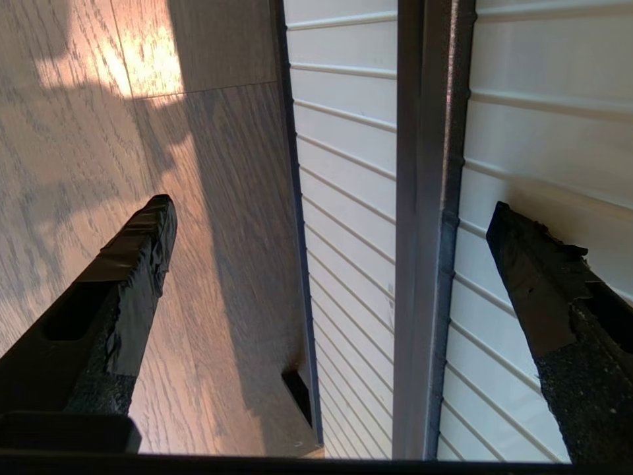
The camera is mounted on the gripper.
### Is the surface at (204, 183) further away from the camera than the handle at (425, 197)? (Y/N)
Y

### Which sits further from the lens, the surface at (483, 40) or the surface at (335, 80)? Answer in a sentence.
The surface at (335, 80) is the more distant one.

### How far are the surface at (451, 191) and the surface at (204, 183) from each other (m)? Tell me briefly.
~0.282 m

### What's the distance between the surface at (572, 300) and the handle at (425, 197) (m)? Answer in a sentence.
That's roughly 0.068 m.

### depth from camera for the surface at (431, 237)
(Unit: m) Tell me briefly.
Roughly 0.155 m from the viewpoint.

### Tell me how far into the scene the surface at (451, 191) sits, measured from the camera. (Unit: m) Answer in a sentence.
The camera is 0.145 m from the surface at (451, 191).

